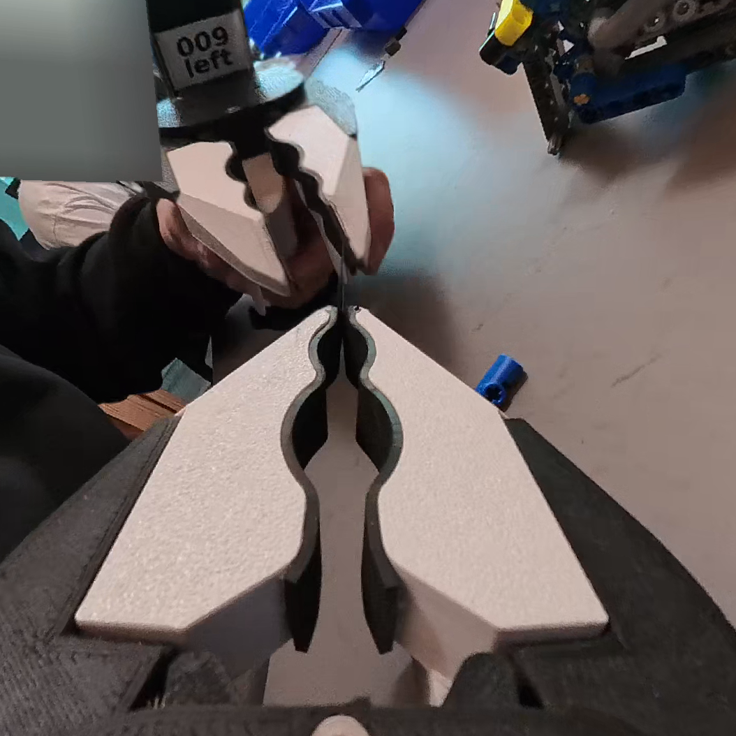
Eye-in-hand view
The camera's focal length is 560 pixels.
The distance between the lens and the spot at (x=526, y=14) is 0.168 m.
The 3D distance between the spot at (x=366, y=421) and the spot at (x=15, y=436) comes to 0.258 m.
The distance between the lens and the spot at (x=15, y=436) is 0.285 m.
